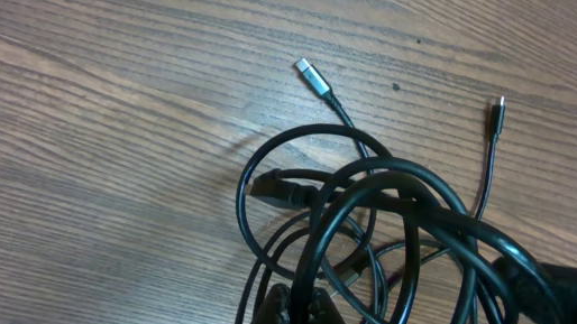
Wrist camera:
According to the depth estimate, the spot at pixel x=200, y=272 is 24.7 cm from the camera.
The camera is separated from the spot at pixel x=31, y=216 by 22.6 cm.
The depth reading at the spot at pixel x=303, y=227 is 25.9 cm.
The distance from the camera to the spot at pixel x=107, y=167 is 23.4 cm.
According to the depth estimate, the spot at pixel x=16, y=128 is 22.4 cm from the camera.
